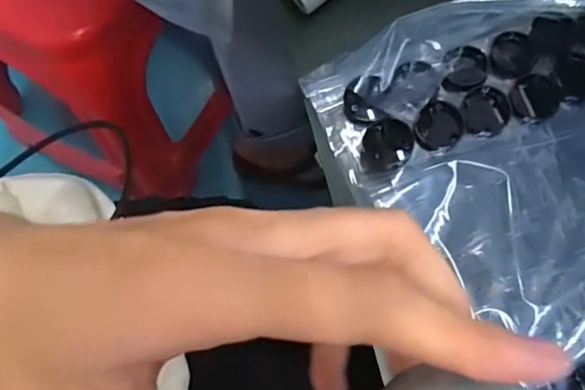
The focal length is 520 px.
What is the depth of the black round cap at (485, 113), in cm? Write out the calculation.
Edges: (461, 110), (510, 110)
Physical size ≈ 3.0 cm
Size in the image = 510 − 461 = 49 px
Distance = focal length × physical size ÷ size in the image = 520 × 3.0 ÷ 49 = 31.8 cm
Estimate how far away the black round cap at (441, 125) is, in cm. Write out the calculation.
Edges: (436, 100), (436, 150)
Physical size ≈ 3.1 cm
Size in the image = 150 − 100 = 50 px
Distance = focal length × physical size ÷ size in the image = 520 × 3.1 ÷ 50 = 32.2 cm
